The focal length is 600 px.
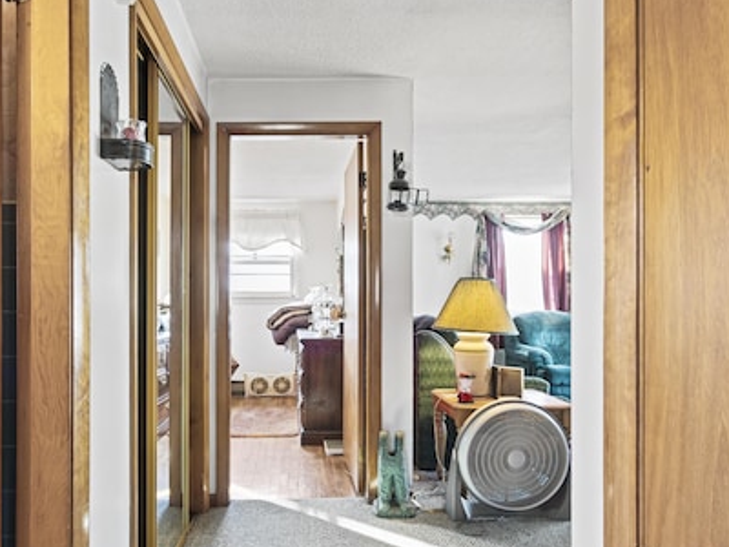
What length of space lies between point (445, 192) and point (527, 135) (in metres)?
2.24

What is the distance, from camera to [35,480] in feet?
3.56

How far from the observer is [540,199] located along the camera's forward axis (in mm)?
7494

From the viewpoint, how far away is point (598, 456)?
104 cm

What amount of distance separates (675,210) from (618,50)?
0.28 metres

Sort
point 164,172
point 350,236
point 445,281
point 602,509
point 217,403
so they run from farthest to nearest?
point 445,281 → point 350,236 → point 217,403 → point 164,172 → point 602,509

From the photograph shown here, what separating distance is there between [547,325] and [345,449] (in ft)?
9.58

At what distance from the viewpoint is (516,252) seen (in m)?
7.93

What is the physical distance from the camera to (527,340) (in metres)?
6.16

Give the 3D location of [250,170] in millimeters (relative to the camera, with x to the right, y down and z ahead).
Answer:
(-1080, -957, 5654)

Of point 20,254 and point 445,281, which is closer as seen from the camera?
point 20,254

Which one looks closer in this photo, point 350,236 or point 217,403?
point 217,403

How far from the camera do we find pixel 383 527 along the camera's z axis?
9.33 feet

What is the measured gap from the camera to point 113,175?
4.97ft

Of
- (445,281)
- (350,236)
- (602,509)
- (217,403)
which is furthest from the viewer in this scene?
(445,281)

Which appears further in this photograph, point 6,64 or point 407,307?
point 407,307

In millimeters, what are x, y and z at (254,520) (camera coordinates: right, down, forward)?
(-547, 1225, 2861)

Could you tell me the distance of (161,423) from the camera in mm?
2434

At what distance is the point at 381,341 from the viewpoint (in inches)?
129

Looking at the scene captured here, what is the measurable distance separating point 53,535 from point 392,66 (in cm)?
281

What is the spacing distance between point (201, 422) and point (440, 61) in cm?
222

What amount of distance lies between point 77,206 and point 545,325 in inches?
219

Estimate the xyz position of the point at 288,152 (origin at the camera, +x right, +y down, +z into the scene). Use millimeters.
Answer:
(-640, -997, 5050)
